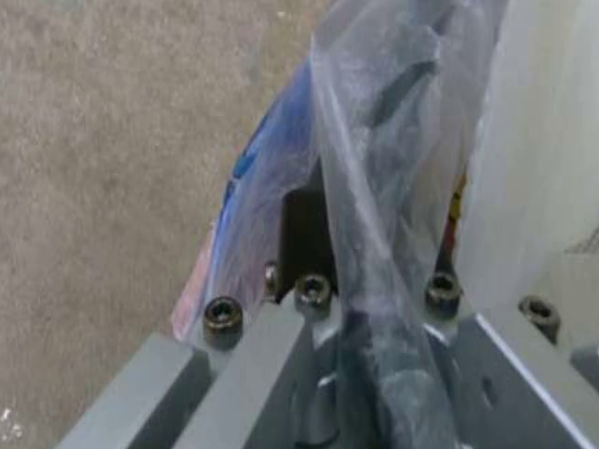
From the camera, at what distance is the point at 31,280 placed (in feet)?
1.475

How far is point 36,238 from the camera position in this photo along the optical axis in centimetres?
46.2

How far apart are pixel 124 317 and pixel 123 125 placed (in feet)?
0.567

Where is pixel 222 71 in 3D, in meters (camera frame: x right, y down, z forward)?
(-0.104, -0.156, 0.605)

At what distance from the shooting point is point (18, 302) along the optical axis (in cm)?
44.1

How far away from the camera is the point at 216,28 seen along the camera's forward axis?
0.626m

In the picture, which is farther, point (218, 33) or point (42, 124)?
point (218, 33)

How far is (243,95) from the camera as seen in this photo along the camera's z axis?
23.86 inches

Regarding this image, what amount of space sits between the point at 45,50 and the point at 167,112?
0.148 meters

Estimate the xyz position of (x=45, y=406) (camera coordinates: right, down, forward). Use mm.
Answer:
(-232, 125, 424)

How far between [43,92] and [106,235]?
0.150m

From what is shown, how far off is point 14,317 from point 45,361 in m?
0.044

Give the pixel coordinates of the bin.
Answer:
(270, 154)

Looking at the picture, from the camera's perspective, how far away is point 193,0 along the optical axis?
24.71 inches

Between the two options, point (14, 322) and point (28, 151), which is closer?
point (14, 322)

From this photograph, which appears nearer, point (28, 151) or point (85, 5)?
point (28, 151)

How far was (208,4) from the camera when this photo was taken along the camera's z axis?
635mm

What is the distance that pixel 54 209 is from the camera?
476 mm
